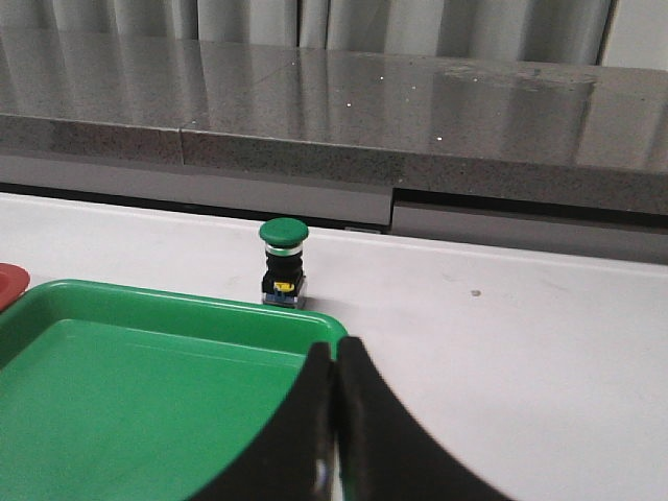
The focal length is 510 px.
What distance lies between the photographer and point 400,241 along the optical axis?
0.54 metres

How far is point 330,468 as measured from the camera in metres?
0.07

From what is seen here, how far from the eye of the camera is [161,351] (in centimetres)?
37.9

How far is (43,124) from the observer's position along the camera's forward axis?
1.819 ft

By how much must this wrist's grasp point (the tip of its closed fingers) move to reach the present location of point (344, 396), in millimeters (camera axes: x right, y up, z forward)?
(-1, 5, -29)

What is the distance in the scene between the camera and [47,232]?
537mm

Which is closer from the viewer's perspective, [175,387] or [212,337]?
[175,387]

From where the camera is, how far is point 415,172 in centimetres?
50.6

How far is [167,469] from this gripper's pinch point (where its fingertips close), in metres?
0.22

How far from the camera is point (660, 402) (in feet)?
1.16

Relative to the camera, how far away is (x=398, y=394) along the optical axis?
1.153 ft

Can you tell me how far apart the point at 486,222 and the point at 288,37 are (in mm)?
715

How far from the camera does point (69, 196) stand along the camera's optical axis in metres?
0.61

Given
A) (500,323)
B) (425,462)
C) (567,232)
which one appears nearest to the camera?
(425,462)

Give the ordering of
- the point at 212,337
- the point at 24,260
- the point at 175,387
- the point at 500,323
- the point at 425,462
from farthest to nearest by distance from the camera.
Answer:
the point at 24,260 → the point at 500,323 → the point at 212,337 → the point at 175,387 → the point at 425,462

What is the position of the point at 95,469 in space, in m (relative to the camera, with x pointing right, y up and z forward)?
(-0.132, -0.129, 0.291)

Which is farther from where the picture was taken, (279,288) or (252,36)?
(252,36)

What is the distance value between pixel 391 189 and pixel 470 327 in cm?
17.2

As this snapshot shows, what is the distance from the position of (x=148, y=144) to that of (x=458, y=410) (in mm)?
403

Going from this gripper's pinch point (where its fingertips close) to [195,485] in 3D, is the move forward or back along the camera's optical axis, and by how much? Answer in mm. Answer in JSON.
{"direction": "forward", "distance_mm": 167}

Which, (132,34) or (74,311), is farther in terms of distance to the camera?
(132,34)

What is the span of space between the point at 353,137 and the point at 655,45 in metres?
0.75

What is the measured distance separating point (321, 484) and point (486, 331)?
0.38 meters

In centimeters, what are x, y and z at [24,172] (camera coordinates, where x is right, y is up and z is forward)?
(-35.4, 7.6, 60.0)

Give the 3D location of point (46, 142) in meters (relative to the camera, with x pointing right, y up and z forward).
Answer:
(-0.309, 0.104, 0.564)

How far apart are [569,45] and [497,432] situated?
91.7 cm

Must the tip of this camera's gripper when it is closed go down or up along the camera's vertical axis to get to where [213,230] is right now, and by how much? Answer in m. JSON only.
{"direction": "up", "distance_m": 0.041}
